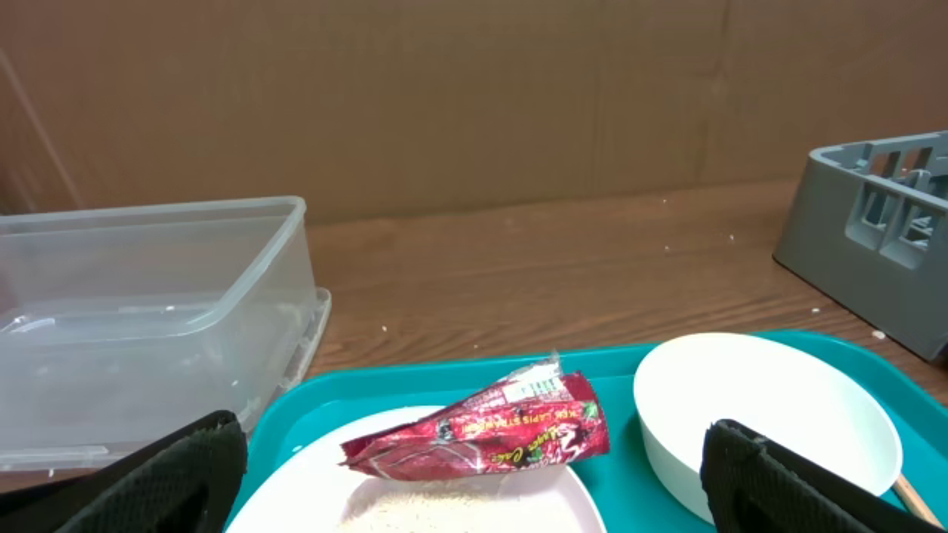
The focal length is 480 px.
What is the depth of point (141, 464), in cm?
6.9
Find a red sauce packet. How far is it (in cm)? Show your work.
Pixel: (528, 424)
Endpoints: (347, 465), (598, 398)
Apparent span = √((598 - 347)² + (465 - 398)²) = 260 px
True span ≈ 13.5 cm
Depth = focal length × true span / apparent span = 480 × 13.5 / 260 = 24.9 cm
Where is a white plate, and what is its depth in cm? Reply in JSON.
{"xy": [298, 502], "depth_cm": 26.1}
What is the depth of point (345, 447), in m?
0.250
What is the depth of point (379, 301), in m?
0.445
